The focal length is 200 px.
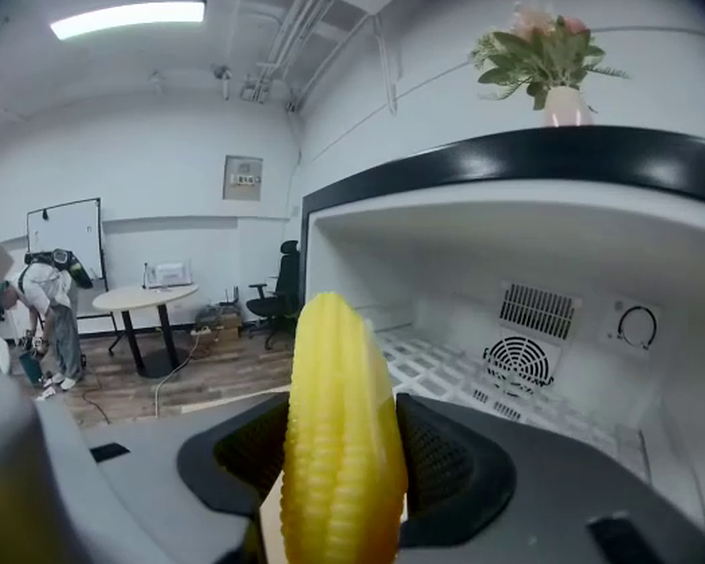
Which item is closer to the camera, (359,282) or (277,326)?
(359,282)

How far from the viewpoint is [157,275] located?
143.1 cm

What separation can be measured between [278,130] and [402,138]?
7.005 feet

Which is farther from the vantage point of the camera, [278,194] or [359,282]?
[278,194]

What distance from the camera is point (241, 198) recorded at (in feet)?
7.349

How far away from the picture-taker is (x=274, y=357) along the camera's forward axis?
1922 millimetres

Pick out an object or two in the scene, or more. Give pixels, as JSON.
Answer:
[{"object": "corn", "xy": [340, 488]}, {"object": "wire shelf", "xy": [450, 368]}]

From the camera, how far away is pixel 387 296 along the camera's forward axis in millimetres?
284

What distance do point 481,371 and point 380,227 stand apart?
211 millimetres

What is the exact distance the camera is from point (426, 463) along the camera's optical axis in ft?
0.208

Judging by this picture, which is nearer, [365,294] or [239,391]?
[365,294]

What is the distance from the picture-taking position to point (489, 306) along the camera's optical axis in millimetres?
249

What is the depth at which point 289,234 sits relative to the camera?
266.3cm

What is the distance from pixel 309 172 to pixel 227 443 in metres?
2.585

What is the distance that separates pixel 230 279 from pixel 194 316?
0.675 metres

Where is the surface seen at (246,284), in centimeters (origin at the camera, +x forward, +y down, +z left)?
(247.5, 1.6, 139.4)

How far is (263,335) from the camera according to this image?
2387 millimetres

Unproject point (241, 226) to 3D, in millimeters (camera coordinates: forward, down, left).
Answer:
(2325, -718, 1398)
